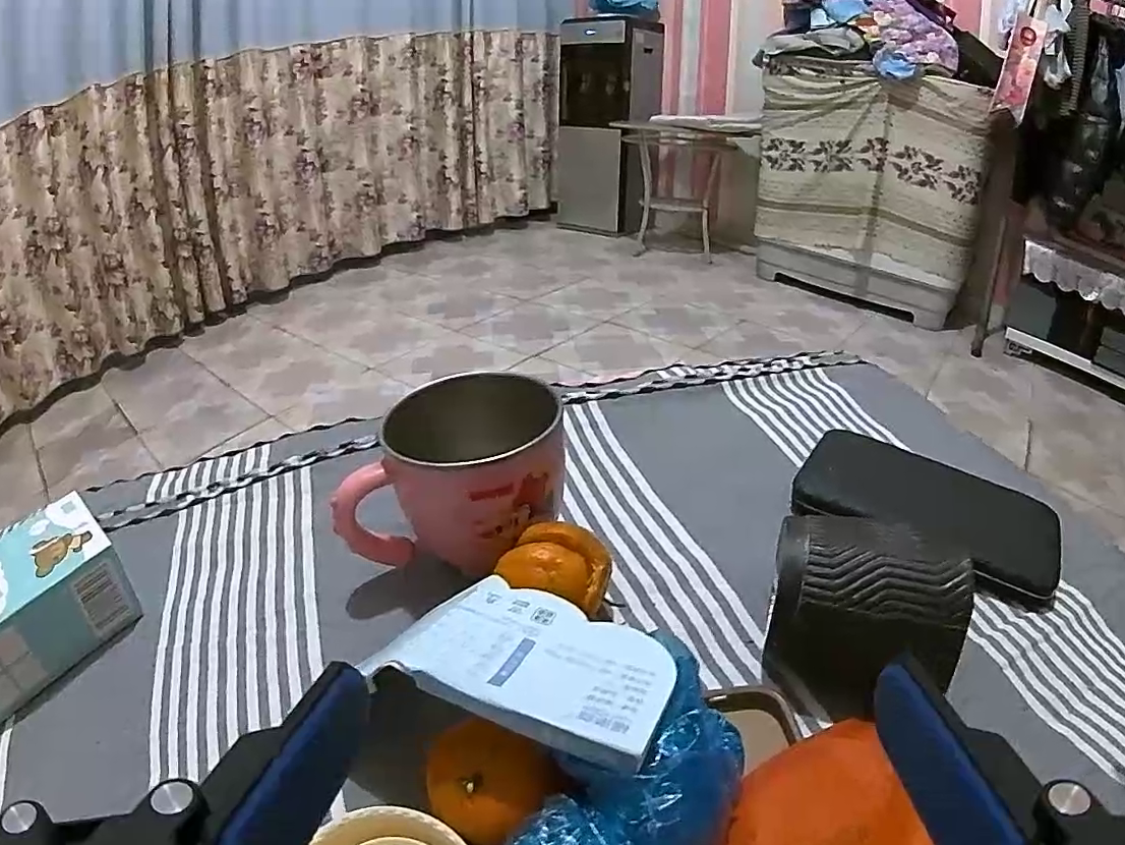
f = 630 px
Looking at the picture, what's the actual width of the pink cup (inches)? Reply in plain English.
=> The span of the pink cup from edge to edge is 3.0 inches.
how far the black case @ (852, 472) from the pink cup @ (508, 416)
Use inches. Reply in plain English.
=> A string stretched from the black case @ (852, 472) to the pink cup @ (508, 416) would measure 7.3 inches.
